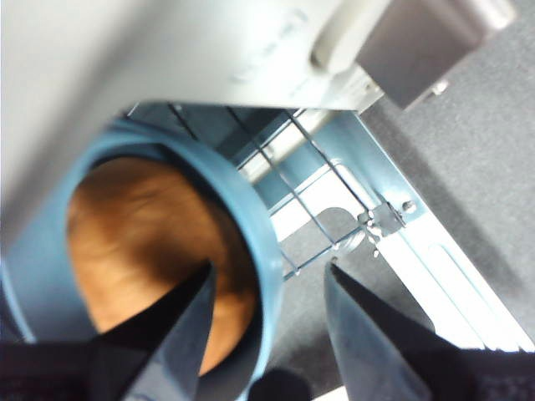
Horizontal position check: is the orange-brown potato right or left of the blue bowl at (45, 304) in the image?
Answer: Right.
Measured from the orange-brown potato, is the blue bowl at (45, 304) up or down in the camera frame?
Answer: Down.
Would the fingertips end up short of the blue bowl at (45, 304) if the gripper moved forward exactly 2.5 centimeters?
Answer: No.
